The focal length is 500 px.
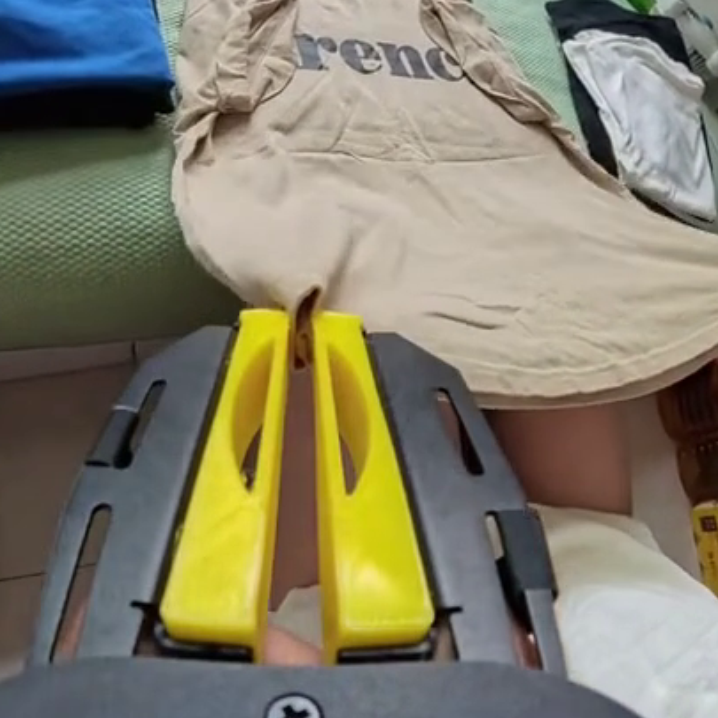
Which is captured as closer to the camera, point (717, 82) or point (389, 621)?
point (389, 621)

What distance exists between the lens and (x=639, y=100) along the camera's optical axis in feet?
2.354

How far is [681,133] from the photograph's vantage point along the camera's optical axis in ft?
2.435

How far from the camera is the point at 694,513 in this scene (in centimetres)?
136.1

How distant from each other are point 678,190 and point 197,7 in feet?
2.568

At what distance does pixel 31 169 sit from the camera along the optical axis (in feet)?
1.261

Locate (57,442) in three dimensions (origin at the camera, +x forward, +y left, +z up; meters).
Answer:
(0.748, 0.514, -0.148)

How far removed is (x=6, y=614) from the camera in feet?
2.060

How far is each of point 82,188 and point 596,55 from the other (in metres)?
0.841

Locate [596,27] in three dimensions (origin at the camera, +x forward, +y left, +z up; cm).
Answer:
(75.5, -46.2, 60.9)

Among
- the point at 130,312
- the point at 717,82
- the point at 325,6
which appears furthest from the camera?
the point at 717,82

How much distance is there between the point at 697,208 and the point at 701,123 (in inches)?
8.19

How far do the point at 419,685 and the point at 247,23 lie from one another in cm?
63.1

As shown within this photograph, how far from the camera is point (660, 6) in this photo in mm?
959

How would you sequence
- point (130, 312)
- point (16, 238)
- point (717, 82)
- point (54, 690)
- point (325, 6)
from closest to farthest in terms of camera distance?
point (54, 690) → point (16, 238) → point (130, 312) → point (325, 6) → point (717, 82)

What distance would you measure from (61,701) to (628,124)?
907 millimetres

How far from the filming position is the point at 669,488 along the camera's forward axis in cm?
135.8

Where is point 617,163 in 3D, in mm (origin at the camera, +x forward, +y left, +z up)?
(689, -410, 297)

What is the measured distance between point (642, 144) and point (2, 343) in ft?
3.044

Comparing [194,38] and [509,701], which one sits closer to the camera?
[509,701]

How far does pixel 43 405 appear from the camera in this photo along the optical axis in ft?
2.472

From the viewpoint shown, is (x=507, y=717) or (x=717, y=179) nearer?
(x=507, y=717)

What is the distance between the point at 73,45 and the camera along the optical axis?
1.201 feet
